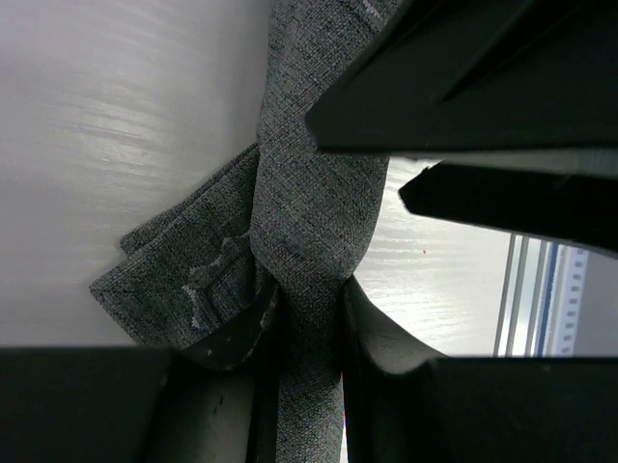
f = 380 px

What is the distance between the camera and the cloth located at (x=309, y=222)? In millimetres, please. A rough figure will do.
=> 123
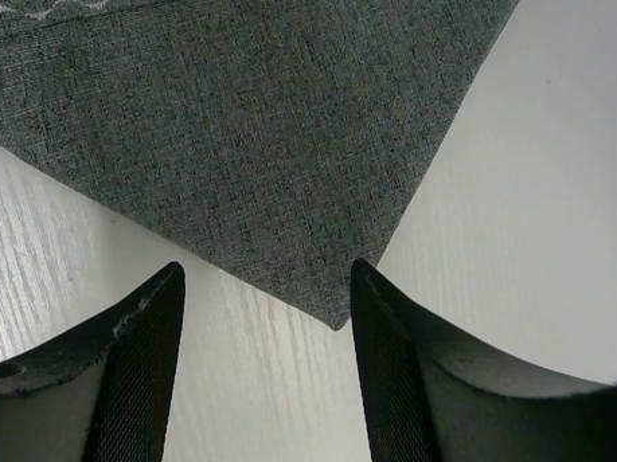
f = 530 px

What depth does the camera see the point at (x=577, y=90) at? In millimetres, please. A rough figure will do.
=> 257
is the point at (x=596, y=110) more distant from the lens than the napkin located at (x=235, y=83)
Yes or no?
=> yes
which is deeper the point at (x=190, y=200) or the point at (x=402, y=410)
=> point at (x=190, y=200)
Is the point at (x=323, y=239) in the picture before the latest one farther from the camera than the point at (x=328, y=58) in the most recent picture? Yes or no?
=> no
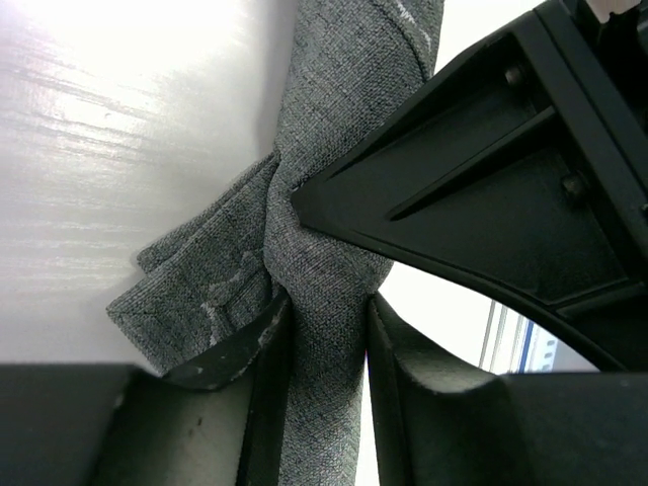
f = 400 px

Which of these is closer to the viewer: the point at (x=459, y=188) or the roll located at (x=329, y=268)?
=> point at (x=459, y=188)
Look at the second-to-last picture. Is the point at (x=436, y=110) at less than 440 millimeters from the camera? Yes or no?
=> yes
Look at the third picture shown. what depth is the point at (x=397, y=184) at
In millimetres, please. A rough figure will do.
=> 113
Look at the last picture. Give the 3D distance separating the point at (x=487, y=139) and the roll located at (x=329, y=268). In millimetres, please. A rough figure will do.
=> 61
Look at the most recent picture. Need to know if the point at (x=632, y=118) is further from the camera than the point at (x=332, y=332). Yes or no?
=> no
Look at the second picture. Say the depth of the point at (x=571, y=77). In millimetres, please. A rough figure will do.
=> 255
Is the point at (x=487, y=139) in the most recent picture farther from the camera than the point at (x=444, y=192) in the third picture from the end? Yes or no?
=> no
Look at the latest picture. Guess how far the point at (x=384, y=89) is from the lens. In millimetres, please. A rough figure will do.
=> 127
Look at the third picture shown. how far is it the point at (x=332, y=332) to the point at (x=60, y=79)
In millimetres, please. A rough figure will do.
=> 104
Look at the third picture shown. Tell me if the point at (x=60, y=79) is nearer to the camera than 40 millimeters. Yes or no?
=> no
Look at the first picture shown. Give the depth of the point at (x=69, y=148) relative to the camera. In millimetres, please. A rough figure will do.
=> 108
